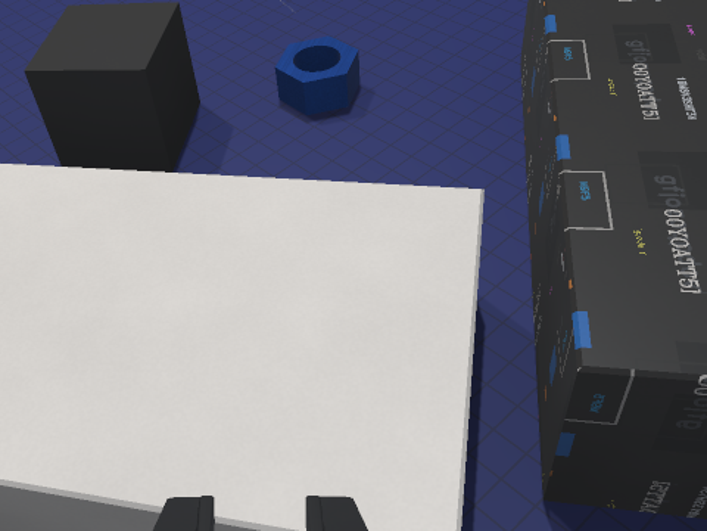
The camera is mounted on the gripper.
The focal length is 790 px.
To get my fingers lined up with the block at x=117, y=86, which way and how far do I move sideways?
Left by 43 millimetres
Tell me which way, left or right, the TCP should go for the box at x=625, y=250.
Right
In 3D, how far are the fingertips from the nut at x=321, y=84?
Roughly 181 millimetres
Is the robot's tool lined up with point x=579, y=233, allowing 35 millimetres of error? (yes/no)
No
